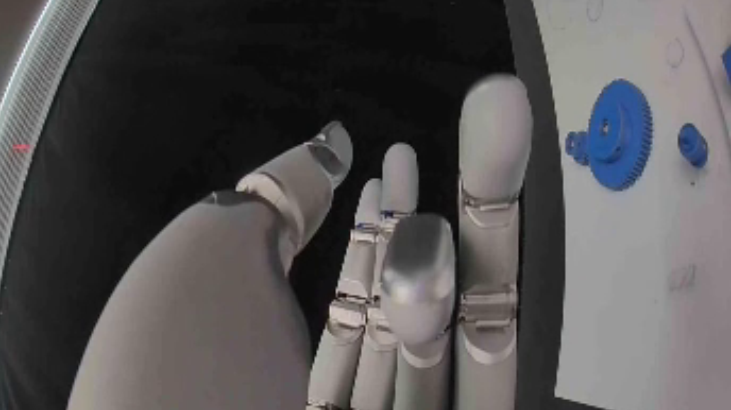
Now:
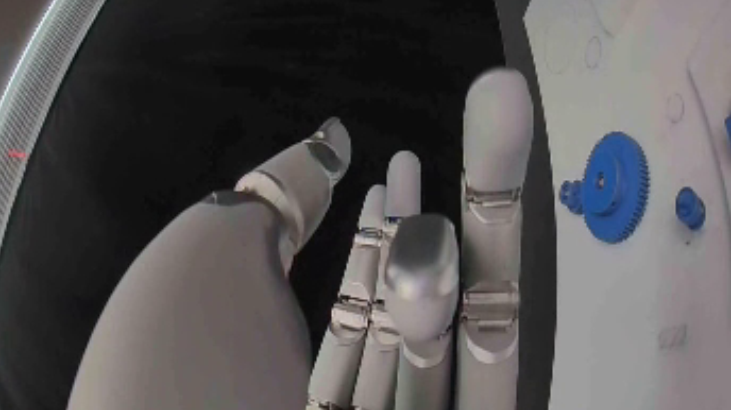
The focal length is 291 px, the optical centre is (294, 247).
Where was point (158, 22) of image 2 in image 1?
[158, 7]
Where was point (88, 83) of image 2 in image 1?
[90, 73]
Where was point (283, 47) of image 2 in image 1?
[285, 23]
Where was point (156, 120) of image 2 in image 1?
[159, 103]
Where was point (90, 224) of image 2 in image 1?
[97, 210]
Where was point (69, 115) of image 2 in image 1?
[72, 106]
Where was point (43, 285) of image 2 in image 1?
[53, 274]
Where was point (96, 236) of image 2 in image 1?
[104, 222]
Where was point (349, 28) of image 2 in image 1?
[350, 1]
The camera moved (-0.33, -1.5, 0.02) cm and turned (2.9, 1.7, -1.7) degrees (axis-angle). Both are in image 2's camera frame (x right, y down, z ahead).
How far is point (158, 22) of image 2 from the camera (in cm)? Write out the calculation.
In image 1: (158, 7)
Lens distortion: too large to triangulate
Depth ≈ 99.4 cm
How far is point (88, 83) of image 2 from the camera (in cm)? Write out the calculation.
In image 1: (90, 73)
Lens distortion: too large to triangulate
Depth ≈ 103.8 cm
